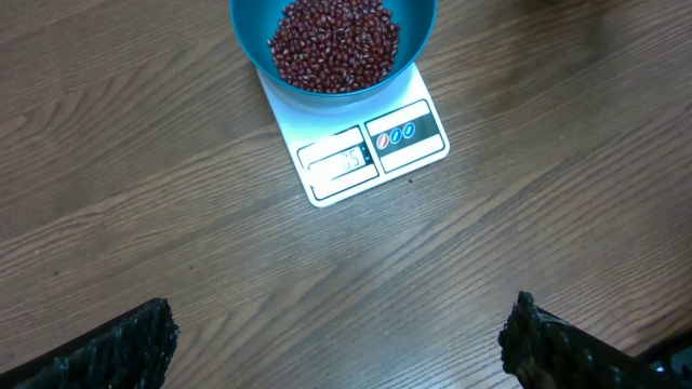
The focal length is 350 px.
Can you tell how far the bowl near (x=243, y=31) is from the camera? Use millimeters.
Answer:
Roughly 291 mm
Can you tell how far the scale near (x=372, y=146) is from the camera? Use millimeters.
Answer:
Roughly 353 mm
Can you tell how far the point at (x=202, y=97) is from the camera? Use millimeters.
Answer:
Roughly 378 mm
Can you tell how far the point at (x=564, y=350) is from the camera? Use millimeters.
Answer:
Roughly 74 mm
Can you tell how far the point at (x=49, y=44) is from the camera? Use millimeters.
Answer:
Roughly 386 mm
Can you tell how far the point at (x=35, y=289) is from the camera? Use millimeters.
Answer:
Roughly 353 mm
